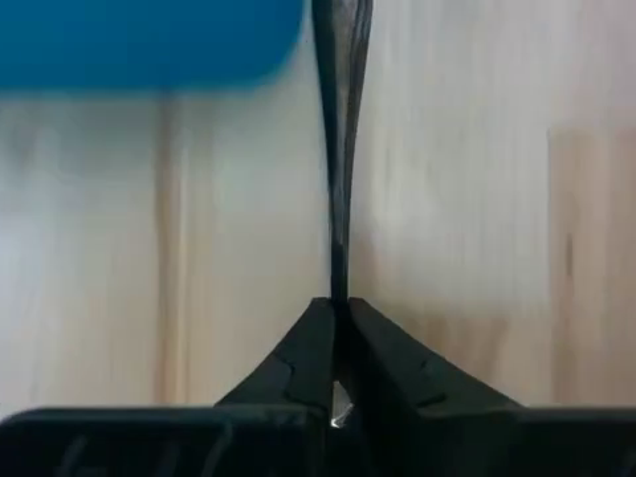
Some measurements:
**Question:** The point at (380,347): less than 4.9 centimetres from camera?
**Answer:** No.

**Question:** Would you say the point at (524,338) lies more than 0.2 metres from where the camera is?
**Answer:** No.

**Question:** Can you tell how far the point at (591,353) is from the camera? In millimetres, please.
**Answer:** 106 millimetres.

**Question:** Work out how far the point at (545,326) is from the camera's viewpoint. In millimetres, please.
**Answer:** 106 millimetres.

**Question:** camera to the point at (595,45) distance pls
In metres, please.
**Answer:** 0.11 metres.

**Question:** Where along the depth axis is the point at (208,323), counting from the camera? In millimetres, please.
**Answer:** 106 millimetres.

